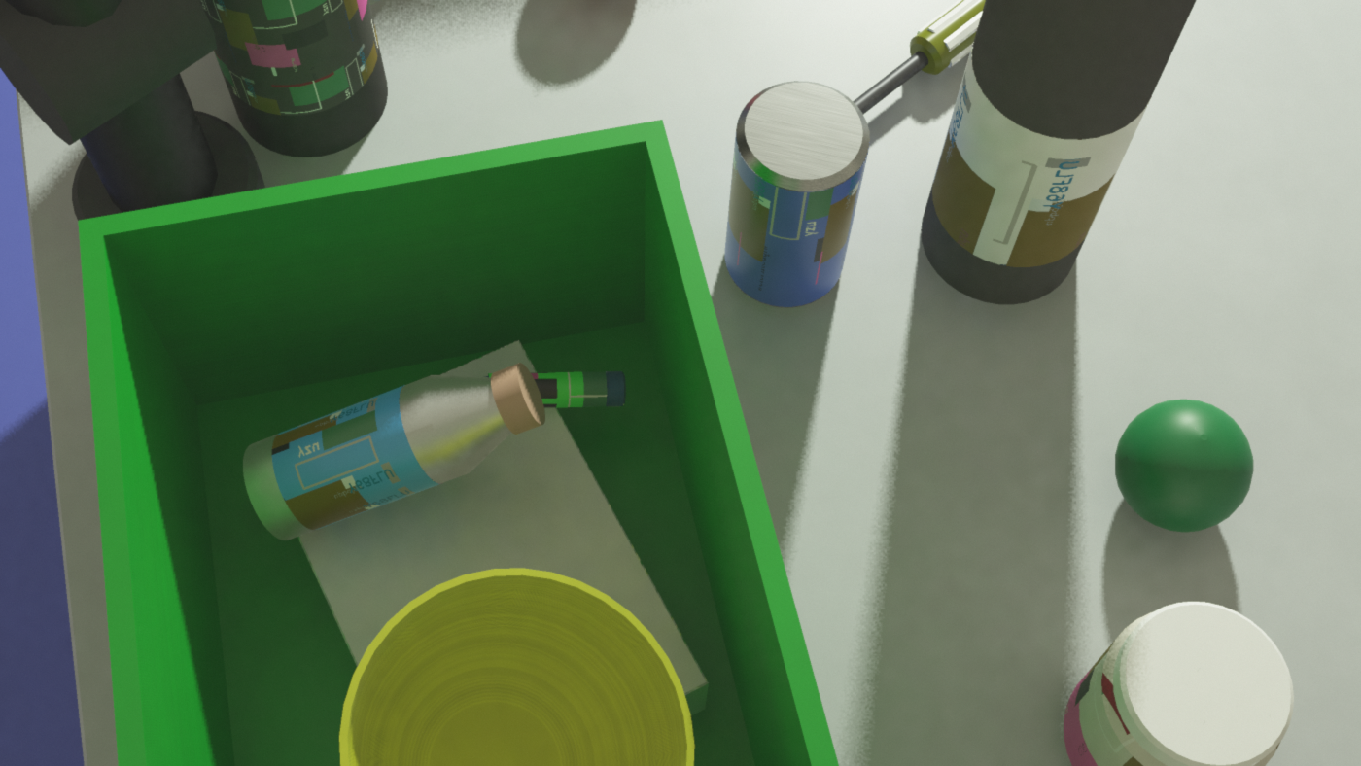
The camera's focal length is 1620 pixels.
How far away does point [1018, 89] sit from the point where this was shot? Roughly 73.8 cm
What is the depth value of the bottle @ [386, 448]? Roughly 72.0 cm
Any idea how far the bottle @ [386, 448] is from the can @ [794, 191]? Roughly 23.1 cm
Distance from camera: which is greater, the screwdriver @ [931, 50] or the can @ [794, 191]? The screwdriver
What is the distance between the camera and the jar @ [1182, 693]? Roughly 69.3 cm
If I drew a straight line from point [1116, 90] to the jar @ [1182, 693], how long would it be? Roughly 26.6 cm
